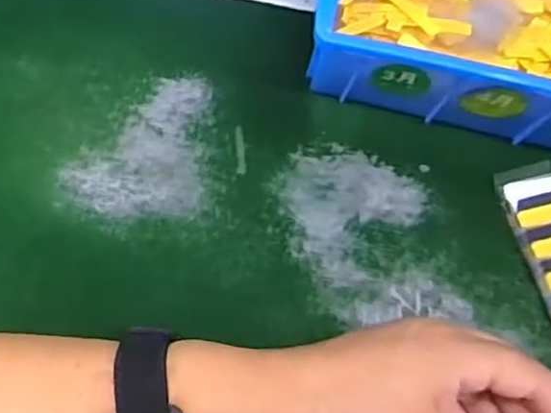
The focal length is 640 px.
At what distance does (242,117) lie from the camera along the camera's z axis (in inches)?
14.25

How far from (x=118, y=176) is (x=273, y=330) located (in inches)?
4.50

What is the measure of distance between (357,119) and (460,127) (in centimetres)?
5.4

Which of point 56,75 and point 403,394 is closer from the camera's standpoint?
point 403,394

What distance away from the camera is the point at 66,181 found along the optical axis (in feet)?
1.090

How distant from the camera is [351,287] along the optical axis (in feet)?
1.114

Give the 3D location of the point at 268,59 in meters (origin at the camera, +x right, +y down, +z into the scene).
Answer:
(-0.005, -0.085, 0.377)

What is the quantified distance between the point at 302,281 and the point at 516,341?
10.6 cm

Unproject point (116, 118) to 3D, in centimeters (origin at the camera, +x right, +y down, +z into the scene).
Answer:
(-8.8, -4.9, 34.9)

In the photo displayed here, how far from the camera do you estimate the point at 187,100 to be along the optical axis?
36.0 cm

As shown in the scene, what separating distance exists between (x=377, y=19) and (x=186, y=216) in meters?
0.145

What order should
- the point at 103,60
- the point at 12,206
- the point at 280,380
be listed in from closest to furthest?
the point at 280,380 → the point at 12,206 → the point at 103,60

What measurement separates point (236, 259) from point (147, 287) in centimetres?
4.8

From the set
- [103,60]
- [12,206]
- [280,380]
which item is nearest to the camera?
[280,380]

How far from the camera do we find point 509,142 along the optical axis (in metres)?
0.379

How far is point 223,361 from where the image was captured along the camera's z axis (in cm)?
26.0

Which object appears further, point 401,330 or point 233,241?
point 233,241

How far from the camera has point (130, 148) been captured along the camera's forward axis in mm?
345

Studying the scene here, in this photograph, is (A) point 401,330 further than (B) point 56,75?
No

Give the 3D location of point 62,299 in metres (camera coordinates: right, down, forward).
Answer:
(-0.107, 0.047, 0.311)

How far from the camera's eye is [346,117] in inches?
14.82

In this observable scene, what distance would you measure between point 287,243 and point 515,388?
120 millimetres

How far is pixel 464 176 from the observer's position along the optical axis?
1.213 ft
